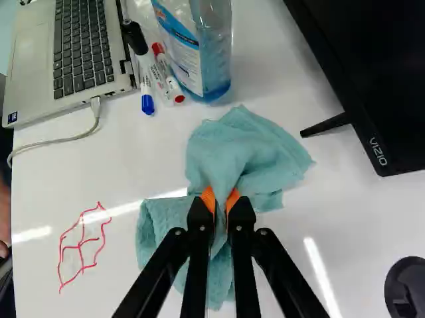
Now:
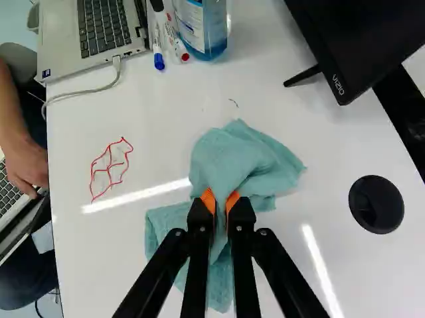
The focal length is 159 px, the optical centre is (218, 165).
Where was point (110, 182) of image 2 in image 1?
[82, 264]
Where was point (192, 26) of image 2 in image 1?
[187, 69]
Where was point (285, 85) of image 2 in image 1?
[302, 134]
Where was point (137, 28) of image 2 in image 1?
[122, 61]
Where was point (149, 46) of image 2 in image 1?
[135, 84]
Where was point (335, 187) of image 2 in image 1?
[369, 275]
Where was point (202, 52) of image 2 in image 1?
[200, 95]
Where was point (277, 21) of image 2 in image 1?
[290, 52]
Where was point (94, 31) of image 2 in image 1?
[71, 65]
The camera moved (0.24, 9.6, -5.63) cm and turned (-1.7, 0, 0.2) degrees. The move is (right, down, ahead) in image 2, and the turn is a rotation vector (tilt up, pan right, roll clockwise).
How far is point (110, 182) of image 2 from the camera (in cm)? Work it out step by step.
Same point in image 1: (82, 264)
Lens distortion: small
With the camera's turn undone = (82, 264) rotated by (1.7, 0, -0.2) degrees = (85, 258)
Shift in y = 258 - 182 = 76 px
Pixels from centre = 258 - 165 = 93 px
Depth = (focal length * move down - pixels from centre * move ahead) / shift = (159 * 9.6 - 93 * (-5.63)) / 76 = (1526.4 - (-523.59)) / 76 = 2049.99 / 76 = 27.0 cm
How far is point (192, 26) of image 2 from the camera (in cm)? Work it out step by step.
Same point in image 1: (187, 69)
Lens distortion: small
With the camera's turn undone = (187, 69) rotated by (1.7, 0, -0.2) degrees = (186, 63)
Shift in y = 63 - 26 = 37 px
Pixels from centre = 63 - 165 = -102 px
Depth = (focal length * move down - pixels from centre * move ahead) / shift = (159 * 9.6 - (-102) * (-5.63)) / 37 = (1526.4 - 574.26) / 37 = 952.14 / 37 = 25.7 cm
